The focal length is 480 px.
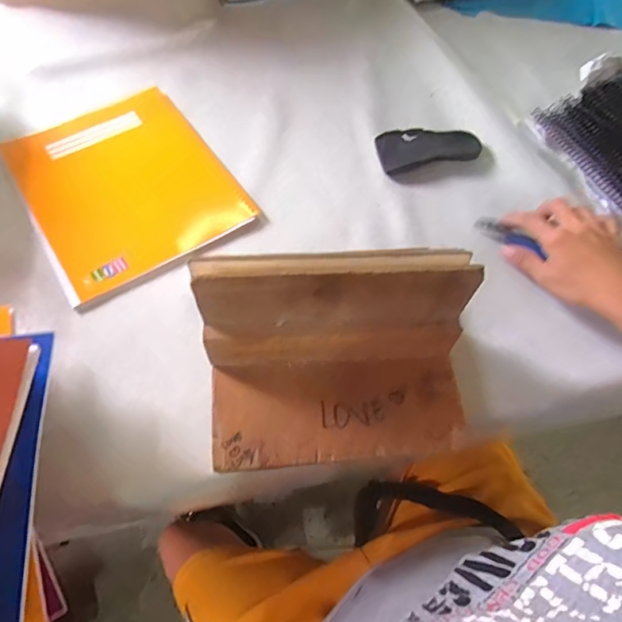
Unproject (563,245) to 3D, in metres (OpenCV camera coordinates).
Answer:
(0.229, -0.059, 0.433)

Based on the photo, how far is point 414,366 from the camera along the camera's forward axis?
1.358 feet

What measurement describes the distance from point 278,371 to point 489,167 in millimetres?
355

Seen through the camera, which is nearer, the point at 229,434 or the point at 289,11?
the point at 229,434

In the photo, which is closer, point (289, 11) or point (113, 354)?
point (113, 354)

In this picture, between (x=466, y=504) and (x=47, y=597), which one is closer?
(x=47, y=597)

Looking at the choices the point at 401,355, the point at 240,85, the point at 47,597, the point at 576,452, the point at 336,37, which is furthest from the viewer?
the point at 576,452

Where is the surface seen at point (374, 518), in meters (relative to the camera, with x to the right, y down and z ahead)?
(0.123, 0.405, 0.931)

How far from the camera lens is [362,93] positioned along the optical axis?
0.596 meters

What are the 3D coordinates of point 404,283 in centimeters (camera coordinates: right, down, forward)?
(6.7, -2.0, 34.5)

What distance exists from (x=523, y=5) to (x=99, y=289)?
0.728 m

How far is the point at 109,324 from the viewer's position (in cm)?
44.5

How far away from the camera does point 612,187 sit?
1.754 ft

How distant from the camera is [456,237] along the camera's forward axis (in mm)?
518

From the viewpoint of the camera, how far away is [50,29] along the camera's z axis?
0.660 m

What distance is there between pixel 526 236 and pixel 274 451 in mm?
321

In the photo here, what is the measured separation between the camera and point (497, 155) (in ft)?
1.844

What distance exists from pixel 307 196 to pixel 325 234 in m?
0.055

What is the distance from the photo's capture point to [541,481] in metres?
1.191

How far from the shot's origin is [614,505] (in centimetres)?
117.0

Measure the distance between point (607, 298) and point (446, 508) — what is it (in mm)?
282

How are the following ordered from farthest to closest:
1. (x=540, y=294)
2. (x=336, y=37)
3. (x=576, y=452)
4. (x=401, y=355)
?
(x=576, y=452) → (x=336, y=37) → (x=540, y=294) → (x=401, y=355)

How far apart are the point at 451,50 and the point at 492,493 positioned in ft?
1.876
